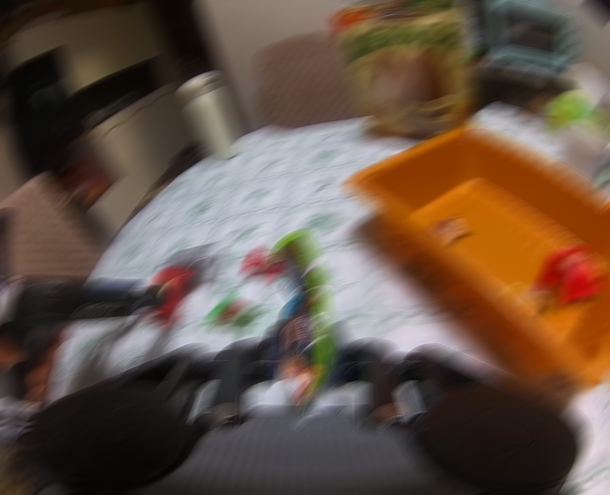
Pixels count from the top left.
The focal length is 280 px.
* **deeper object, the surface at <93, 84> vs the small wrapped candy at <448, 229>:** surface at <93, 84>
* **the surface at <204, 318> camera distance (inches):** 10.8
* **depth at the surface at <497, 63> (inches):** 27.2
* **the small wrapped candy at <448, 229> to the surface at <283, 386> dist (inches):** 8.5
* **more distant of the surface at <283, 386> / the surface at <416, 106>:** surface at <416, 106>
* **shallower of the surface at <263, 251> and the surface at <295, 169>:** surface at <263, 251>
